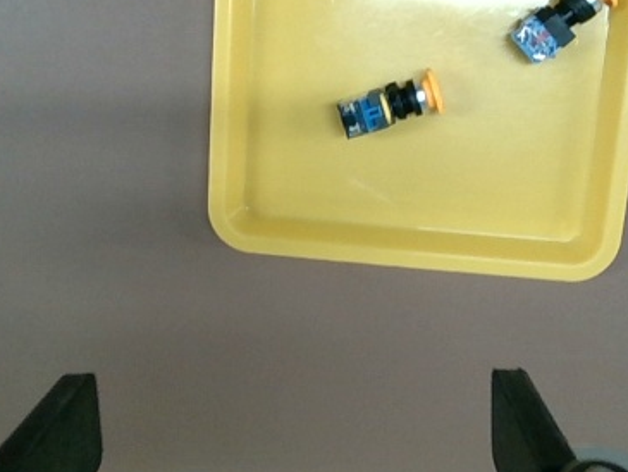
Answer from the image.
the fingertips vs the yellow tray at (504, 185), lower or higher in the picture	lower
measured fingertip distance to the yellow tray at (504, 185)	414 mm
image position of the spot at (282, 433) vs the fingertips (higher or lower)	lower
